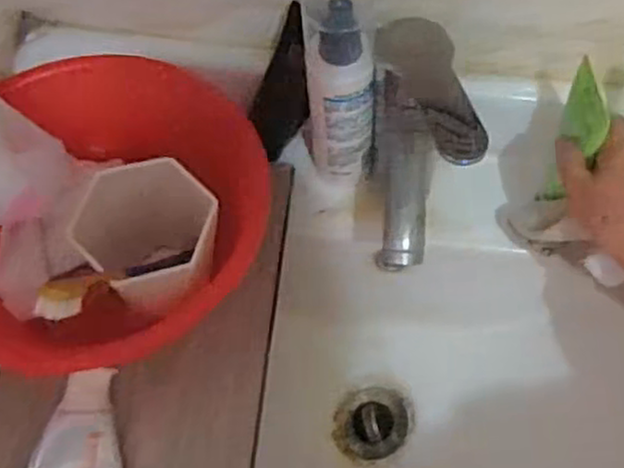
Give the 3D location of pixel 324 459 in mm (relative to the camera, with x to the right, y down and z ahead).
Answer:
(16, 183, 628)

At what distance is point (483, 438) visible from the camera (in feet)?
1.981

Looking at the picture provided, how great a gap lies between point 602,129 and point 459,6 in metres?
0.134

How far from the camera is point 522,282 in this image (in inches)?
23.53

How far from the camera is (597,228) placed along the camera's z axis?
0.433 m

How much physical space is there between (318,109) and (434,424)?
0.305 meters

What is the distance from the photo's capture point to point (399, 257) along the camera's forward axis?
1.531 ft

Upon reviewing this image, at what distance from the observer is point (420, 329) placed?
2.089 feet

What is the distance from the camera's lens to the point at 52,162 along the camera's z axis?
0.402 m

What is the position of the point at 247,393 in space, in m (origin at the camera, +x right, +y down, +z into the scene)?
(-0.039, 0.103, 0.507)

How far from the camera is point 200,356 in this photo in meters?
0.516

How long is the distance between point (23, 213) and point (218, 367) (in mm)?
181

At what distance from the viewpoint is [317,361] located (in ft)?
2.115

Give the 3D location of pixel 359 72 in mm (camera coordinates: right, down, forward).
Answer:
(32, -107, 455)

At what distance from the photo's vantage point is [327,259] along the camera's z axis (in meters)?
0.635
